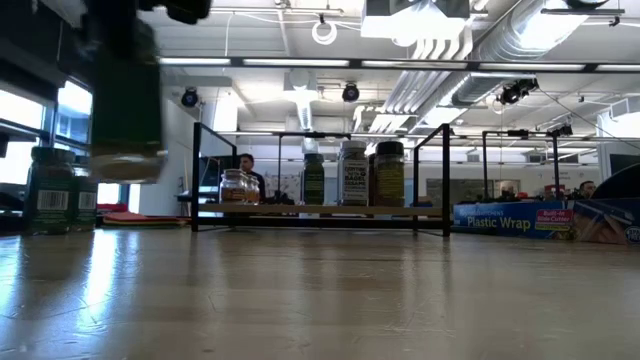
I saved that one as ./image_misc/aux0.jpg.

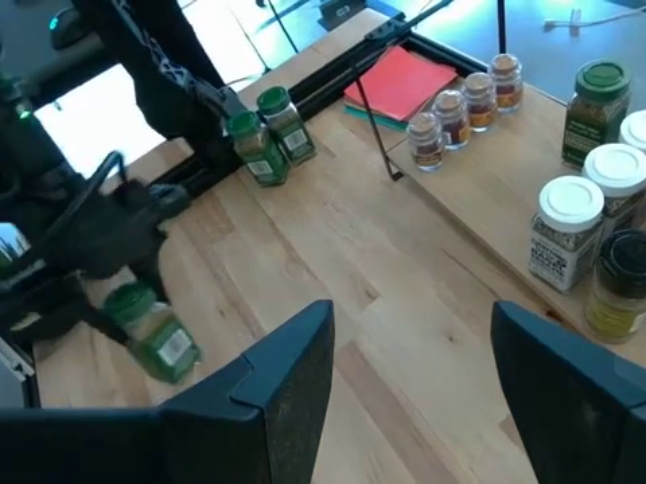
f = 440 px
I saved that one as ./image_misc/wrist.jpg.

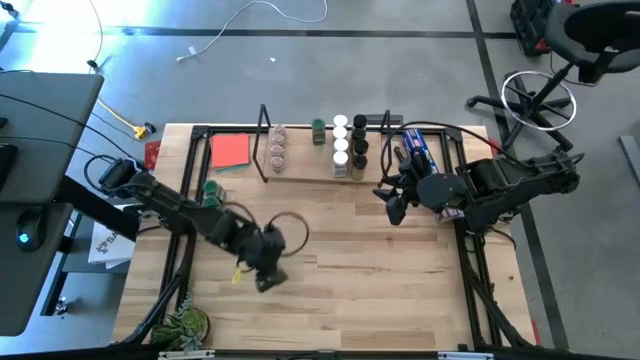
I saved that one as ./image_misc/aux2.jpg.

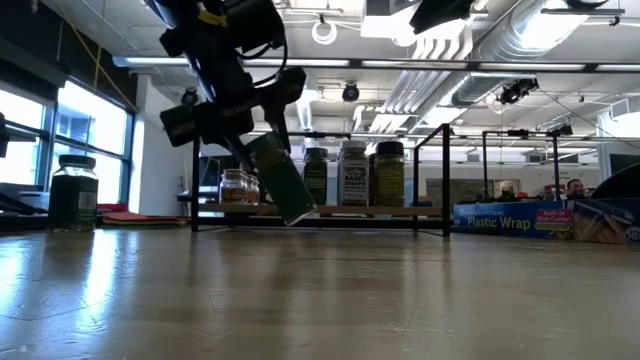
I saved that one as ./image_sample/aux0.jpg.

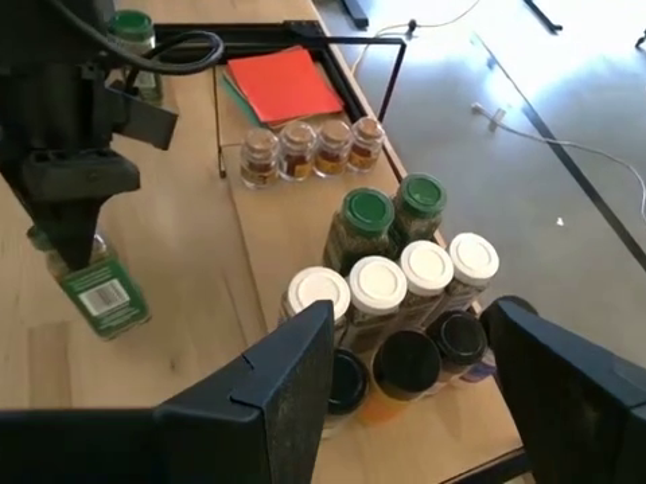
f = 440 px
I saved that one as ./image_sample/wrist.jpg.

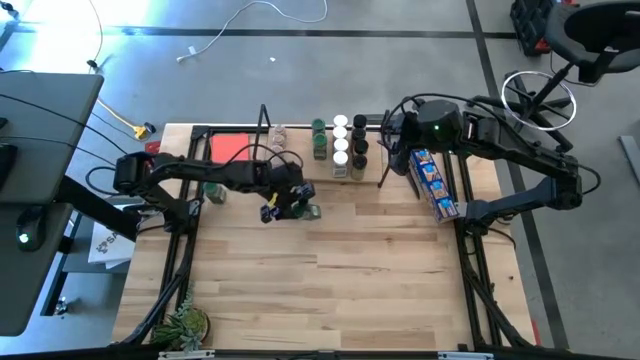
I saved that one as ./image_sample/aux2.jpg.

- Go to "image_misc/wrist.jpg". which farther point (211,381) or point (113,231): point (113,231)
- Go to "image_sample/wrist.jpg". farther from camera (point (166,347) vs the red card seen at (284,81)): the red card seen at (284,81)
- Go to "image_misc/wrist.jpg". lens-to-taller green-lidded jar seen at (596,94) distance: 0.354m
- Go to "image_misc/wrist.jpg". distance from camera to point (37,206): 0.333m
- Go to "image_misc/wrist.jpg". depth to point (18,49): 0.874m
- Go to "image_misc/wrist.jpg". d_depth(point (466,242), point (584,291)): 0.130m
